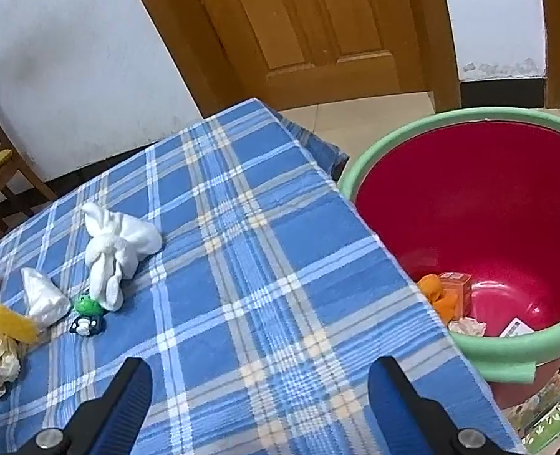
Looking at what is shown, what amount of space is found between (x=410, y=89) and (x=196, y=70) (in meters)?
0.859

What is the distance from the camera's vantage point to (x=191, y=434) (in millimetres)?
176

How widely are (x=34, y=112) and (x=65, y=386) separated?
70.34 inches

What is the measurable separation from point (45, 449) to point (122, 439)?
23 mm

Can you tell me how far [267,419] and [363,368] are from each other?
54mm

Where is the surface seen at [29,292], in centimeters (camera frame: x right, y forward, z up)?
(-21.7, 27.8, -5.2)

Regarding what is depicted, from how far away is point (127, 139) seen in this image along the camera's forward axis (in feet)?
5.304

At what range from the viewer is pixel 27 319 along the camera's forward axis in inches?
9.67

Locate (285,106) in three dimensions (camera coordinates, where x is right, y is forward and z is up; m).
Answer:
(0.027, 1.640, 0.538)

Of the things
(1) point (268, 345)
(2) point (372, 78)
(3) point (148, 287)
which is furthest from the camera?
(2) point (372, 78)

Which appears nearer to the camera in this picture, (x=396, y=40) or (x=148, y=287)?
(x=148, y=287)

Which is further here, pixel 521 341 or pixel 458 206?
pixel 458 206

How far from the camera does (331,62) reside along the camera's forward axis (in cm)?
146.8

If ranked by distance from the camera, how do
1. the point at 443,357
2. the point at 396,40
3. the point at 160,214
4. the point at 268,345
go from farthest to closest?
the point at 396,40
the point at 160,214
the point at 268,345
the point at 443,357

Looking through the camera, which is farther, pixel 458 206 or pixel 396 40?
pixel 396 40

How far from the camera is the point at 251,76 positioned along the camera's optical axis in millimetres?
1571

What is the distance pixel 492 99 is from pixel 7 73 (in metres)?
2.050

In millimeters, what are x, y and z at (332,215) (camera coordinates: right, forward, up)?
(36, 263, 9)

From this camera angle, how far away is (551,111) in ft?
3.683

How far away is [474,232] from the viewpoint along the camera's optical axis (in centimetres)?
41.2

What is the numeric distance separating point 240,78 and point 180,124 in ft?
1.097

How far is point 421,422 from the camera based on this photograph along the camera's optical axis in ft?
0.252

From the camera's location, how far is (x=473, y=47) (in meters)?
1.085
